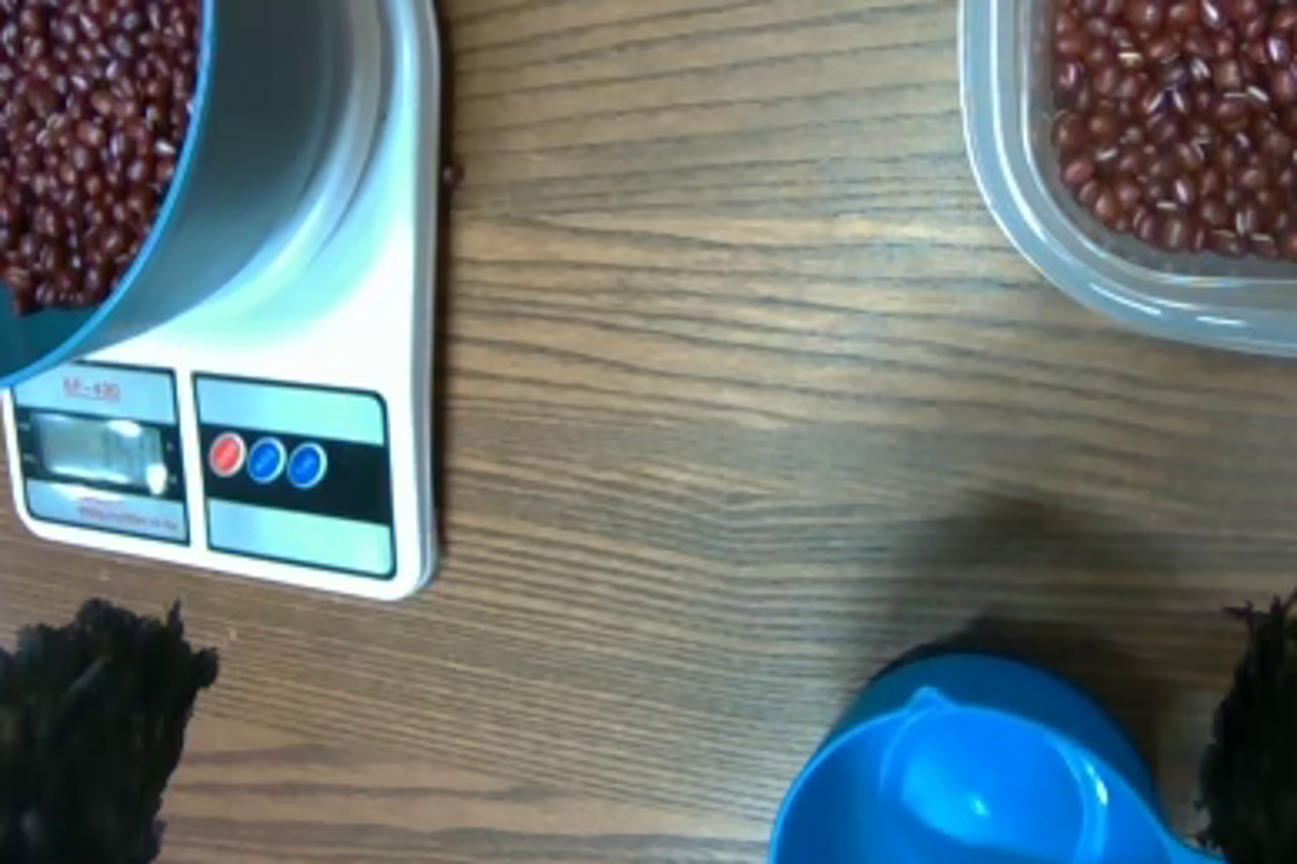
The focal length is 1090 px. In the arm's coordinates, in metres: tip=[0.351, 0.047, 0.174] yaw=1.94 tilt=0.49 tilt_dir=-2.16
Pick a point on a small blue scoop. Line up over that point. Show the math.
Small blue scoop: pixel (971, 782)
Going straight down, the gripper lands at: (934, 389)
Error right in the picture ≈ 0.011 m
Error up in the picture ≈ -0.096 m
Picture right, in the arm's axes = (cos(yaw), sin(yaw)) = (cos(1.94), sin(1.94)) = (-0.361, 0.933)
Picture up, in the arm's axes = (-sin(yaw), cos(yaw)) = (-0.933, -0.361)
Move = error right × picture right + error up × picture up = 0.011 × (-0.361, 0.933) + (-0.096) × (-0.933, -0.361) = (0.086, 0.045) m
New position = tip + move = (0.351, 0.047) + (0.086, 0.045) = (0.437, 0.092) m
Length of the move = √(0.086² + 0.045²) = 0.097 m
Already lined up (within 0.02 m)? 0.097 ≥ 0.02, so no
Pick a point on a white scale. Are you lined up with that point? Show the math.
White scale: pixel (225, 448)
Going straight down, the gripper lands at: (934, 389)
Error right in the picture ≈ -0.204 m
Error up in the picture ≈ -0.024 m
Picture right, in the arm's axes = (cos(yaw), sin(yaw)) = (cos(1.94), sin(1.94)) = (-0.361, 0.933)
Picture up, in the arm's axes = (-sin(yaw), cos(yaw)) = (-0.933, -0.361)
Move = error right × picture right + error up × picture up = -0.204 × (-0.361, 0.933) + (-0.024) × (-0.933, -0.361) = (0.096, -0.182) m
New position = tip + move = (0.351, 0.047) + (0.096, -0.182) = (0.447, -0.135) m
Length of the move = √(0.096² + (-0.182)²) = 0.206 m
Lined up (within 0.02 m)? 0.206 ≥ 0.02, so no
